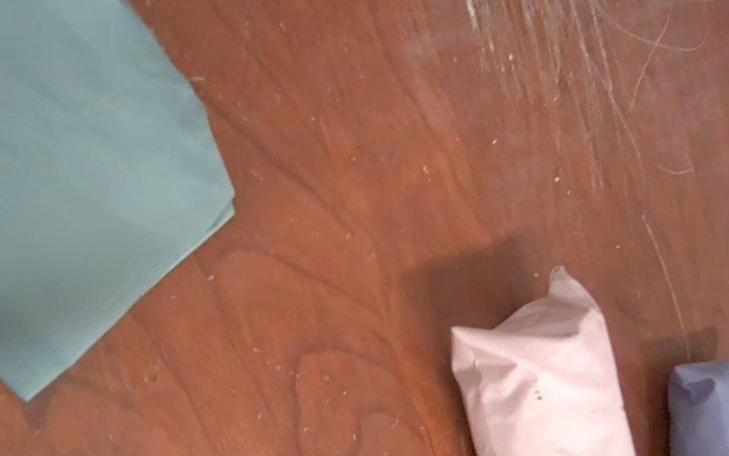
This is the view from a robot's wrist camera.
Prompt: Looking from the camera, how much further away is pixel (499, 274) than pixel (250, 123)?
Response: Estimated 4.8 cm.

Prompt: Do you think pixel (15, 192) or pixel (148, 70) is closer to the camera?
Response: Pixel (15, 192) is the nearer one.

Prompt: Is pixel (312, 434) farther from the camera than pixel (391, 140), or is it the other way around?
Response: Pixel (391, 140), it's more distant.

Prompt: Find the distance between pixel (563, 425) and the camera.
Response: That's 19.9 cm.

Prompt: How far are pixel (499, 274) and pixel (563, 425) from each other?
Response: roughly 6.8 cm

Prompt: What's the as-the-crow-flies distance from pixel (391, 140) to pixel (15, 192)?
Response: ~12.5 cm

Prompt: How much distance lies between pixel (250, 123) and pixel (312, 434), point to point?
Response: Looks like 9.7 cm.

